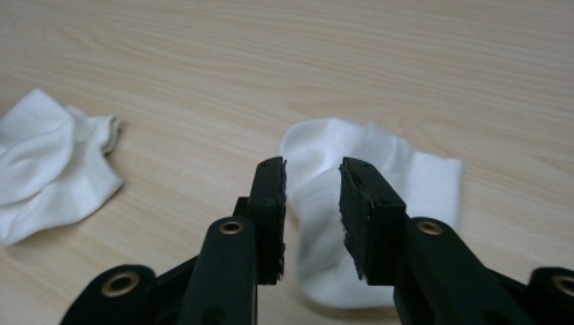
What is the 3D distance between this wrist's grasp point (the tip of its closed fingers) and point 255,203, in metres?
0.04

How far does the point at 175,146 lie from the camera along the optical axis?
0.20 meters

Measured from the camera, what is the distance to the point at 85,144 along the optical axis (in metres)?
0.20

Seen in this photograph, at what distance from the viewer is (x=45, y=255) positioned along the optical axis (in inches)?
6.10

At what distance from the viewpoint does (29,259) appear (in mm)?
154

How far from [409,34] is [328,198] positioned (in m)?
0.20

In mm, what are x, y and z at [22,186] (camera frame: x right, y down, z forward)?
(-159, 15, 176)

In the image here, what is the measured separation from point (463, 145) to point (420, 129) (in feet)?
0.09

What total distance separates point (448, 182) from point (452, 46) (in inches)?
6.09

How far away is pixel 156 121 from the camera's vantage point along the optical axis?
0.690 feet

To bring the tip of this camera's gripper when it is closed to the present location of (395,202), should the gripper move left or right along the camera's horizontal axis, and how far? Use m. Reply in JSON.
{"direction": "right", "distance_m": 0.018}

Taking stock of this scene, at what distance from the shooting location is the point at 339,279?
135 mm

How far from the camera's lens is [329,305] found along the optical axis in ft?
0.43

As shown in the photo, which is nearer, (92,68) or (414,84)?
(414,84)

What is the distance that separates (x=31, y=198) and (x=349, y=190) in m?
0.19

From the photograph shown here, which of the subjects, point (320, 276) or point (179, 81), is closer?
point (320, 276)

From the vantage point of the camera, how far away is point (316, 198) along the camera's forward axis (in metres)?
0.14

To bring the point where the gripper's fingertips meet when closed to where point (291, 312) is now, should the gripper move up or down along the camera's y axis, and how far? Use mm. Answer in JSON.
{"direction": "down", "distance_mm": 62}

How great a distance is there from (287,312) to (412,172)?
0.10 meters

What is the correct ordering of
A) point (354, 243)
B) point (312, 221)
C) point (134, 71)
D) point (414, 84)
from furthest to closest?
point (134, 71) > point (414, 84) > point (312, 221) > point (354, 243)

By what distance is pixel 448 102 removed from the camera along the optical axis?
21.0 cm

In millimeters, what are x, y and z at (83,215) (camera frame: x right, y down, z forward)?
(-117, 31, 168)

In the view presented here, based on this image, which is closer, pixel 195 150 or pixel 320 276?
pixel 320 276

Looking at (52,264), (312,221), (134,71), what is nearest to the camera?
(312,221)

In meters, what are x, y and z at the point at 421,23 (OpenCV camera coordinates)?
(0.127, -0.130, 0.274)

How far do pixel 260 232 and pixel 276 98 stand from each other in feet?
0.52

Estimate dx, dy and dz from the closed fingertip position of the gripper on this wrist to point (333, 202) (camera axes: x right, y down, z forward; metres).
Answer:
(0.013, 0.012, 0.024)
